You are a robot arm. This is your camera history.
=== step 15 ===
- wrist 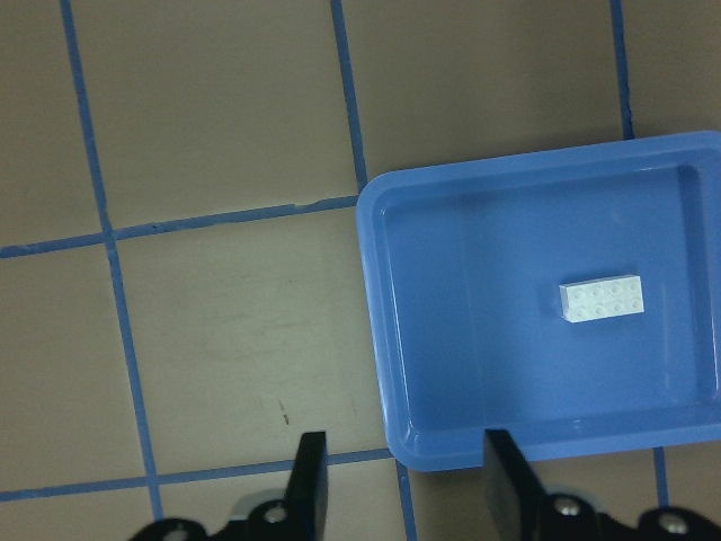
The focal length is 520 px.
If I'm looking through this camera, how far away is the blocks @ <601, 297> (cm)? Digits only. 45.4
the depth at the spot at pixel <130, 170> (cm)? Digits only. 48.1
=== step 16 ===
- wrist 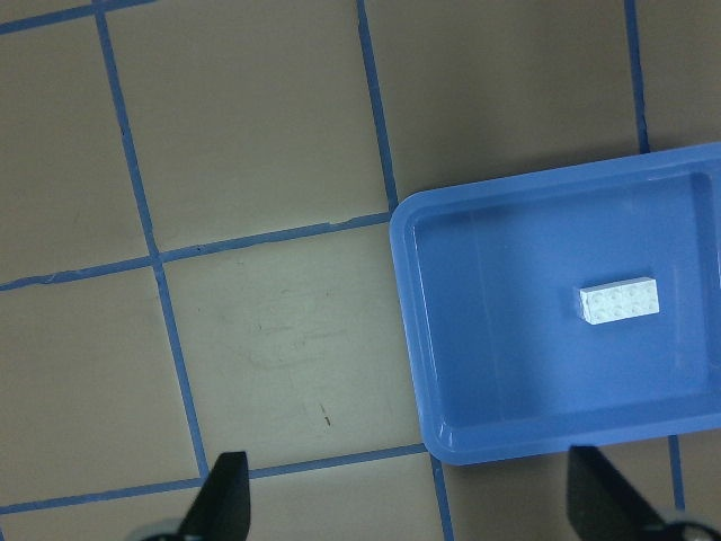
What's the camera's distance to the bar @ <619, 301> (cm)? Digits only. 48.8
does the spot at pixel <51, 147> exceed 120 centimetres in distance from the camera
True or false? false
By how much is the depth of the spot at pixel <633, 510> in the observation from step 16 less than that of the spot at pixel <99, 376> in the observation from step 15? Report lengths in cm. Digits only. 38.6
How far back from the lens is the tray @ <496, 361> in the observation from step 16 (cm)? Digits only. 52.1
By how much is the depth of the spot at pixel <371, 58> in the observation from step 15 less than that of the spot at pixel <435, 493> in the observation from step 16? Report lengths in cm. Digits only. 7.7
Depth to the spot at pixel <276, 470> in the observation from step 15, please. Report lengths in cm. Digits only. 50.0
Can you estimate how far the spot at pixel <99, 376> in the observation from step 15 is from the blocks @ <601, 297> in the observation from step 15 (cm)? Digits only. 46.7
